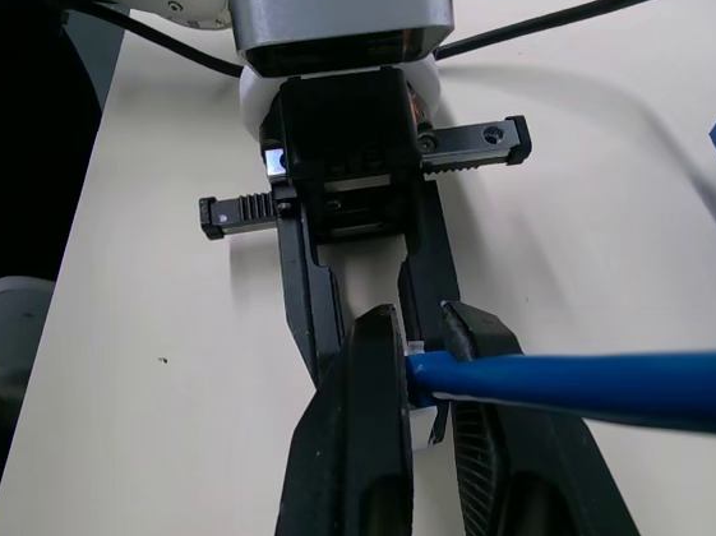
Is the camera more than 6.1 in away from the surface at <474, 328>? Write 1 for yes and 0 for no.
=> 0
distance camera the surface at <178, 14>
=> Approx. 8.0 in
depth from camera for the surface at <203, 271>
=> Approx. 7.3 in
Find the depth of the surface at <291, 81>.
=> Approx. 5.3 in
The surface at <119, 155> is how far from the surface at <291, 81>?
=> Approx. 4.6 in
